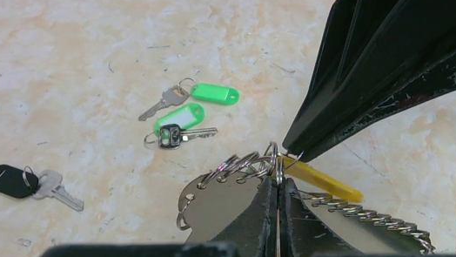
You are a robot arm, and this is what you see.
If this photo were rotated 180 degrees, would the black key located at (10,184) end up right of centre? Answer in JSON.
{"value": "yes"}
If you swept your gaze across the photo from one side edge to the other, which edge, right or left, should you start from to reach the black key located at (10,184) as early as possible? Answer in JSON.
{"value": "left"}
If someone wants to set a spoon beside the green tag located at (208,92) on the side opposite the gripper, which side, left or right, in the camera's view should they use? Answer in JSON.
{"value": "left"}
